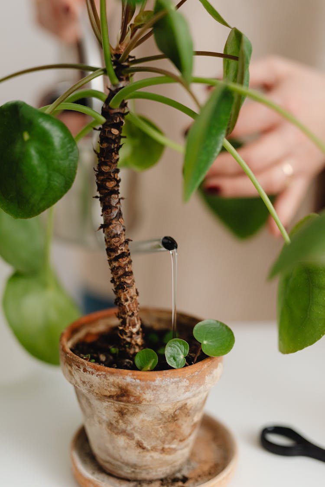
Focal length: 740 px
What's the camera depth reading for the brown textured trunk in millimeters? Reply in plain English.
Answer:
The brown textured trunk sits 501mm from the camera.
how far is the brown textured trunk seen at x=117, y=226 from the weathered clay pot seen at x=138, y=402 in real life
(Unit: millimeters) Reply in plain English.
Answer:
A string stretched from the weathered clay pot seen at x=138, y=402 to the brown textured trunk seen at x=117, y=226 would measure 118mm.
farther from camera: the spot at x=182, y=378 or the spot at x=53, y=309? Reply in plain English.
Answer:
Between the spot at x=182, y=378 and the spot at x=53, y=309, the one lying at greater depth is the spot at x=53, y=309.
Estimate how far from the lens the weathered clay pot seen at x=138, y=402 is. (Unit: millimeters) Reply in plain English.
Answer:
The z-distance from the camera to the weathered clay pot seen at x=138, y=402 is 486mm.
